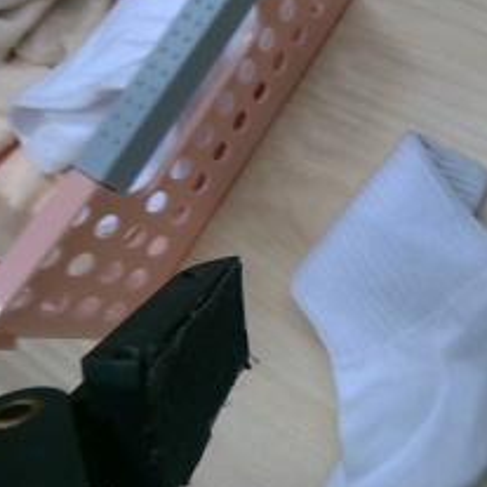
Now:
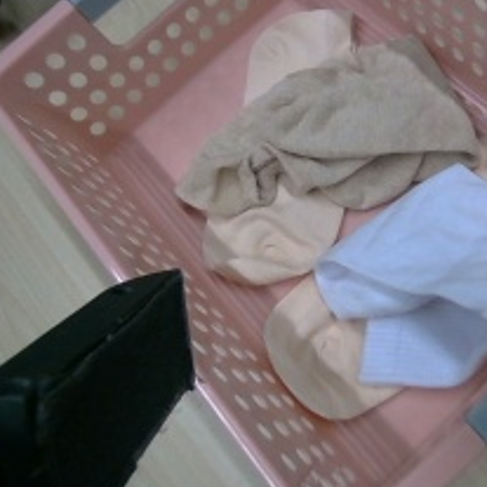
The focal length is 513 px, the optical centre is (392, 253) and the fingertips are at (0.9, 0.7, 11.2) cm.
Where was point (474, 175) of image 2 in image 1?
out of view
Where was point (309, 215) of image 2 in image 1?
[8, 83]
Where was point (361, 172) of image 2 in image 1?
[50, 19]
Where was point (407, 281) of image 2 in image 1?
[85, 94]
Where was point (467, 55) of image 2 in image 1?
out of view
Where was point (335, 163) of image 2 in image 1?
[14, 13]
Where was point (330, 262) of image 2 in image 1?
[17, 109]
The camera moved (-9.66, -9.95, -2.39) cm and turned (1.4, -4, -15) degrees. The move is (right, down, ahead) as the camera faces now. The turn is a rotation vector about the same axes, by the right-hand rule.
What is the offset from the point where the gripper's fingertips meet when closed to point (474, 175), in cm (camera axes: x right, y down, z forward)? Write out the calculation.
Match in image 1: out of view, so can't triangulate
Depth ≈ 27.0 cm
Right of the camera = (x − centre x) × depth / focal length = (474 − 392) × 27.0 / 513 = 4.3 cm
Down from the camera = (y − centre y) × depth / focal length = (175 − 253) × 27.0 / 513 = -4.1 cm
From the fingertips = (right, down, depth) − fingertips = (4.3, -4.1, 27.0) − (0.9, 0.7, 11.2) = (3.4, -4.8, 15.8) cm
Between the fingers? no
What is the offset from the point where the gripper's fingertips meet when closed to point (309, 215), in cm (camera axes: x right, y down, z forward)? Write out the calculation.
Match in image 1: (8, 83)
Lens distortion: small
Corrected for the turn = (8, 83) rotated by (-1.4, 4, 15) degrees = (115, 20)
Disparity in y = 20 − 215 = -195 px
Pixels from centre = 20 − 253 = -233 px
Depth = (focal length × move down − pixels from centre × move ahead) / disparity = (513 × (-9.95) − (-233) × (-2.39)) / (-195) = (-5104.35 − 556.87) / (-195) = -5661.22 / (-195) = 29.0 cm
Right of the camera = (x − centre x) × depth / focal length = (309 − 392) × 29.0 / 513 = -4.7 cm
Down from the camera = (y − centre y) × depth / focal length = (215 − 253) × 29.0 / 513 = -2.1 cm
From the fingertips = (right, down, depth) − fingertips = (-4.7, -2.1, 29.0) − (0.9, 0.7, 11.2) = (-5.6, -2.8, 17.8) cm
Between the fingers? no
